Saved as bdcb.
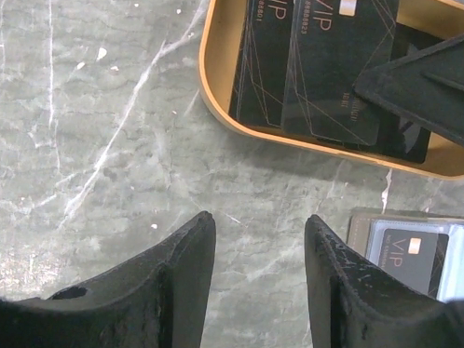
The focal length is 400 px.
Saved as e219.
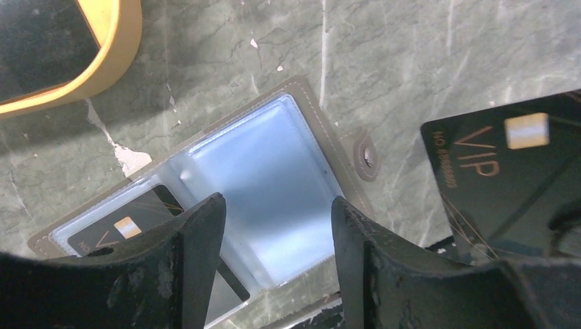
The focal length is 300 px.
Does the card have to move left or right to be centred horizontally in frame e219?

Right.

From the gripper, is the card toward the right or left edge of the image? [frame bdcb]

Right.

